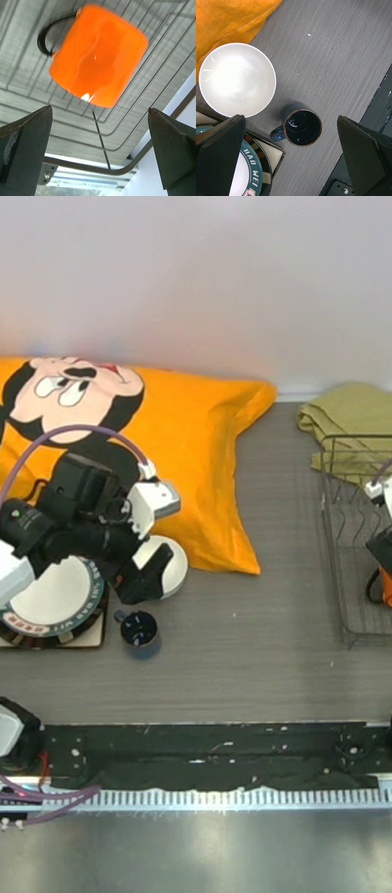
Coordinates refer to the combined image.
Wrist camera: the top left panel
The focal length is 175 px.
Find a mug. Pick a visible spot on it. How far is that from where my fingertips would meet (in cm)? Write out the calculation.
Where the fingertips would meet: pixel (99, 110), depth ≈ 14.9 cm
Mug: pixel (98, 66), depth ≈ 17.5 cm
Forward = object depth - fingertip depth = 17.5 - 14.9 = 2.6 cm
Right of the fingertips ≈ -0.2 cm
Down from the fingertips ≈ -4.0 cm
Total distance = √(forward² + right² + down²) = √(2.6² + (-0.2)² + (-4.0)²) = 4.8 cm
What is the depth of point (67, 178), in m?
0.39
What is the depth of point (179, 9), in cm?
27.3
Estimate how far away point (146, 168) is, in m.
0.43
